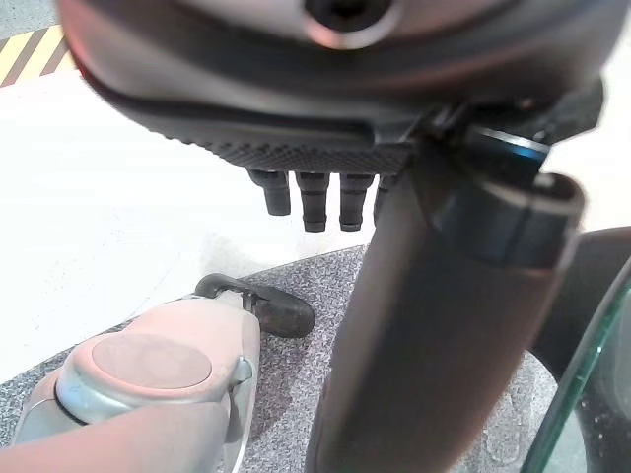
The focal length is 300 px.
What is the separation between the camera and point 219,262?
21.14 inches

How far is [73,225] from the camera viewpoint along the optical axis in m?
0.508

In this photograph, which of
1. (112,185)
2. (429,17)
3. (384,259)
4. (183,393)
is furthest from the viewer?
(112,185)

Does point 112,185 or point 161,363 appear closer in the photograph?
point 161,363

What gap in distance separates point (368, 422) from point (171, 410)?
128 millimetres

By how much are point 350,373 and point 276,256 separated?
0.475 metres

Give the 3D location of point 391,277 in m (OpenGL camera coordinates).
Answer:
(0.015, -0.007, -0.071)

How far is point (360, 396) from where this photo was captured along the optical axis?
0.284 ft

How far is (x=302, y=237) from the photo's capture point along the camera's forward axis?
0.562 meters

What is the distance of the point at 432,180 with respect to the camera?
0.061m

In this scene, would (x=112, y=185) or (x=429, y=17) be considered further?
(x=112, y=185)

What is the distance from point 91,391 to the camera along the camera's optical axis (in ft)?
0.507

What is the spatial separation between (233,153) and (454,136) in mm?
52

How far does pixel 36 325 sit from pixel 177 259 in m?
0.242

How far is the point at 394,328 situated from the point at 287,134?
51mm

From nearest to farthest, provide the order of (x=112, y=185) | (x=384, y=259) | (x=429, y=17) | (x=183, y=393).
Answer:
(x=429, y=17) → (x=384, y=259) → (x=183, y=393) → (x=112, y=185)

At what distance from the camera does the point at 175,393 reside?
0.172 meters

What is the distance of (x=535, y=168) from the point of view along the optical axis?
0.061 m

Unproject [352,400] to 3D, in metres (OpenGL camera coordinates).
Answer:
(0.007, -0.045, -0.089)

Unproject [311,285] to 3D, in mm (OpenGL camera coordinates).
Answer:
(-34, -66, -559)

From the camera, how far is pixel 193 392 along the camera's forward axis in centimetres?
18.0

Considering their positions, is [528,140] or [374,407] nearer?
[528,140]

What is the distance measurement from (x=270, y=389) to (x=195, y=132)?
0.547 meters
